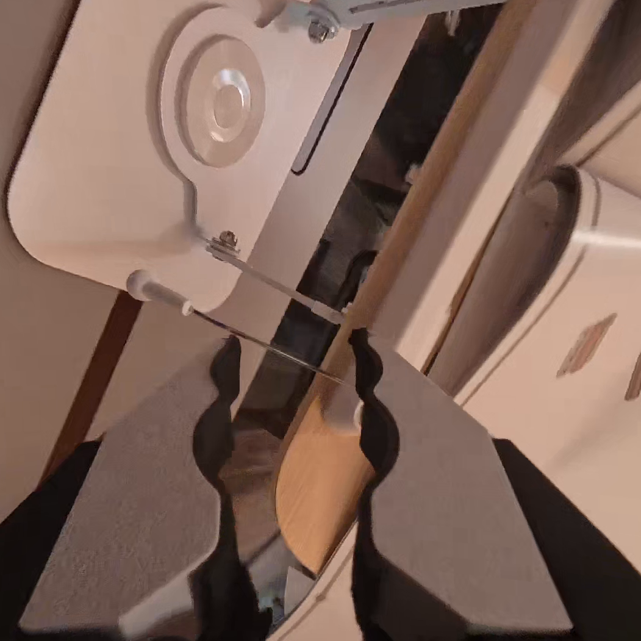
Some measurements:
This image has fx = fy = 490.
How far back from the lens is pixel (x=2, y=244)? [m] 0.218 m.
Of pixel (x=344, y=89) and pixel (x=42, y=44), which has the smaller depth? Pixel (x=42, y=44).
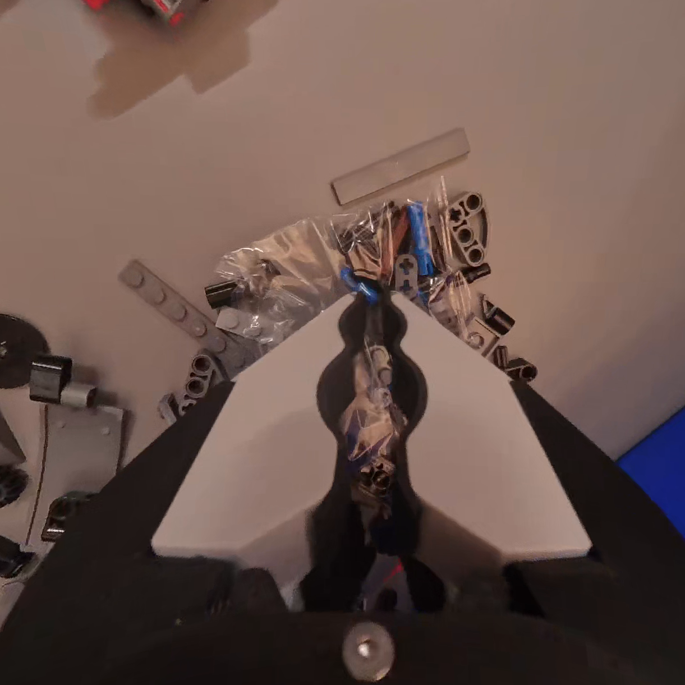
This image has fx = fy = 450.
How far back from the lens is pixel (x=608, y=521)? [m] 0.065 m.
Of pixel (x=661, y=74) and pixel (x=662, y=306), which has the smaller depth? Pixel (x=661, y=74).
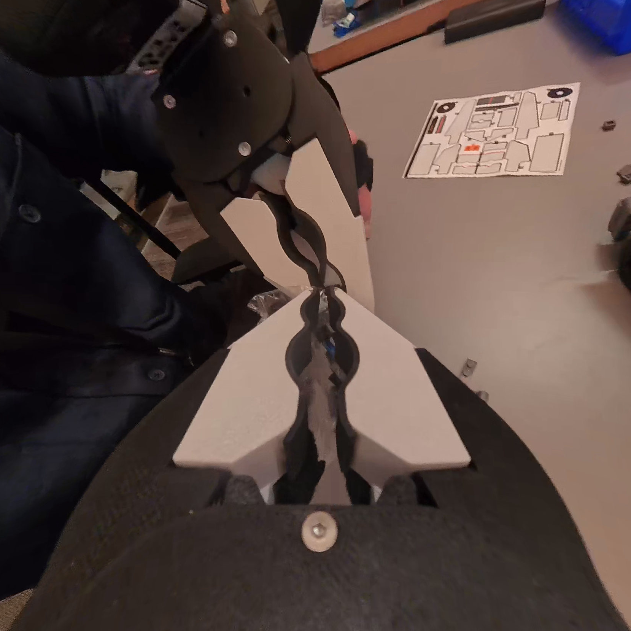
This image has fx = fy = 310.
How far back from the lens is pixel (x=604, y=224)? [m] 0.254 m.
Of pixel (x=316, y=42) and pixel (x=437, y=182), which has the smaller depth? Pixel (x=437, y=182).
